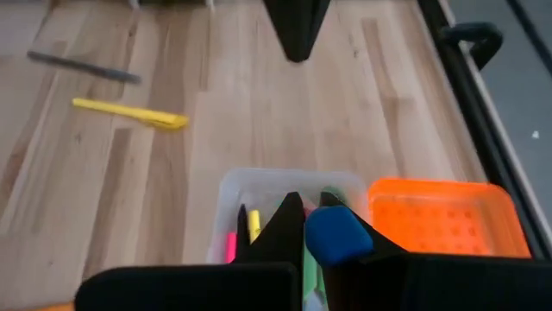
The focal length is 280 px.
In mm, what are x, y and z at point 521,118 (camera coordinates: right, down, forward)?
(1217, -183, 1400)

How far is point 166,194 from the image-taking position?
0.913 ft

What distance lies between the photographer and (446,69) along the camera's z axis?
35.9cm

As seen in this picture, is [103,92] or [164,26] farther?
[164,26]

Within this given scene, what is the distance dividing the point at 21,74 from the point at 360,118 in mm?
408

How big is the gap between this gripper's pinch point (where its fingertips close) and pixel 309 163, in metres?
0.191

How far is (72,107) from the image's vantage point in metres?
0.316

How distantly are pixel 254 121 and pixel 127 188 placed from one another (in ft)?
0.489

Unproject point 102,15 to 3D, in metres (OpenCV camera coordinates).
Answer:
(-0.246, -0.190, 0.378)

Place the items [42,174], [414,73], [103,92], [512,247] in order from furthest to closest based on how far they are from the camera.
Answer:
1. [414,73]
2. [103,92]
3. [42,174]
4. [512,247]

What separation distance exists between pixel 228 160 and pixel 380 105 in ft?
0.623

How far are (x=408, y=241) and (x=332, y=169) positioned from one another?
0.327ft

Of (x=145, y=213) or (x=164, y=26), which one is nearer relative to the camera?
(x=145, y=213)

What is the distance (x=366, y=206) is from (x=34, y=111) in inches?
14.77

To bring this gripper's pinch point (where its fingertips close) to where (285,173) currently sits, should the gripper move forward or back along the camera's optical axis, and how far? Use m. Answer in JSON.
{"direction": "forward", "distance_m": 0.153}

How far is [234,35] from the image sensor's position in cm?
37.3

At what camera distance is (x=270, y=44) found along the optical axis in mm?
369

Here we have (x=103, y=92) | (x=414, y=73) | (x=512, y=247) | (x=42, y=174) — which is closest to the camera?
(x=512, y=247)

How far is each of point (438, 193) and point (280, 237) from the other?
0.847 feet

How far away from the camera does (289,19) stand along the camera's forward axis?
0.157 metres

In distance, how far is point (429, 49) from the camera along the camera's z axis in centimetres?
37.5

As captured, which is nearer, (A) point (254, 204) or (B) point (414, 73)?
(A) point (254, 204)

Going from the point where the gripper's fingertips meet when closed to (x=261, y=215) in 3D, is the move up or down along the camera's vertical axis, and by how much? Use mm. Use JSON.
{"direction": "down", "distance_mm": 40}

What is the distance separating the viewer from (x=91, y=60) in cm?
34.5

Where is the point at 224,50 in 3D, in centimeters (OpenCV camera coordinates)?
(-7.4, -13.5, 36.1)

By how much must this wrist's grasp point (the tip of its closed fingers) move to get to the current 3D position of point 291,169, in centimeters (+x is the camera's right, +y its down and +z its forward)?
(0.0, -0.3, 18.5)

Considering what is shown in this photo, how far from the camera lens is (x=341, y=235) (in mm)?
70
